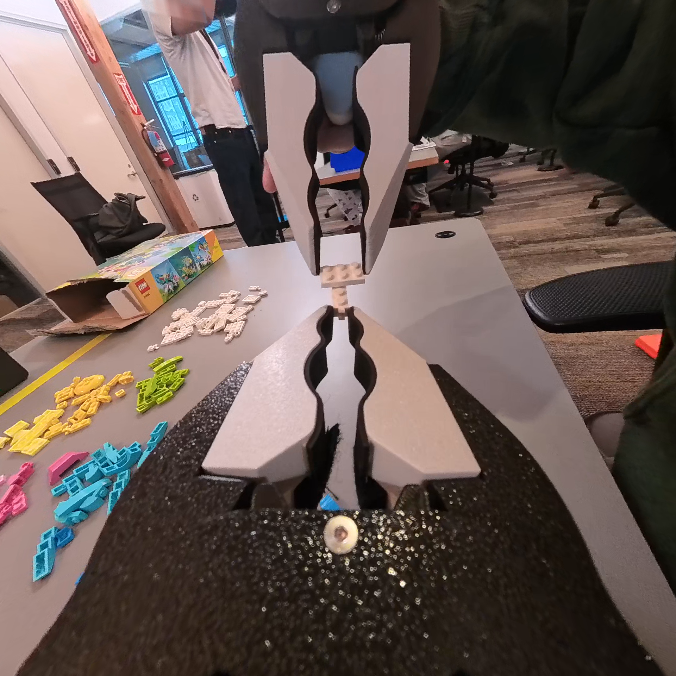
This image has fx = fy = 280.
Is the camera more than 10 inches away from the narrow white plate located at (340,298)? no
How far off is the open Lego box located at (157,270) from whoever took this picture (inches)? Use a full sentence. The open Lego box located at (157,270) sits 19.5 inches from the camera.
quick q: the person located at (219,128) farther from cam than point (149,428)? yes
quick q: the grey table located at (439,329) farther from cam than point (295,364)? yes
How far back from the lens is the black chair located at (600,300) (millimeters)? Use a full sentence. From the lens, the black chair located at (600,300) is about 264 millimeters away.
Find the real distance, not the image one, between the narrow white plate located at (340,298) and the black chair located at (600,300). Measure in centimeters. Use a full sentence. Going straight from the narrow white plate located at (340,298) to the black chair located at (600,300) covers 27.0 centimeters.
